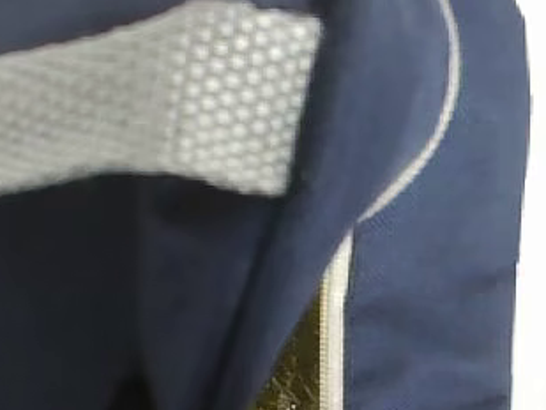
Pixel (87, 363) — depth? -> 11.4 cm
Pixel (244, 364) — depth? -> 10.0 cm
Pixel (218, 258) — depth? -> 10.1 cm
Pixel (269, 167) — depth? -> 9.7 cm
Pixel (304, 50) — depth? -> 9.6 cm
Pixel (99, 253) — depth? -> 11.1 cm
